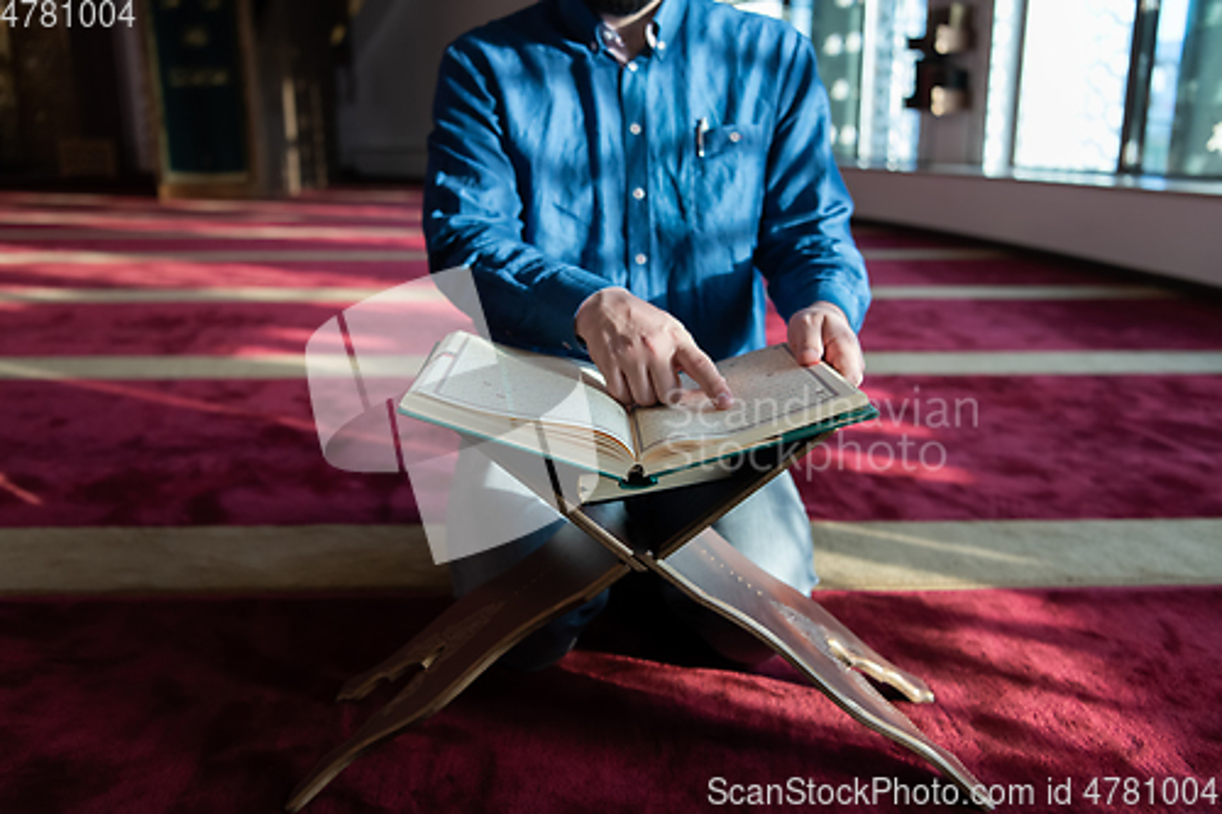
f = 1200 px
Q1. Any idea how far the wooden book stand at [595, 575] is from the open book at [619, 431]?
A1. 0.153 m

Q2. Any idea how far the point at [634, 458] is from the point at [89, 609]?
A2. 0.649 m

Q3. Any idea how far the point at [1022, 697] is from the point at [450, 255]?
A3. 0.585 m

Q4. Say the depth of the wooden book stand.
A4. 0.841 m

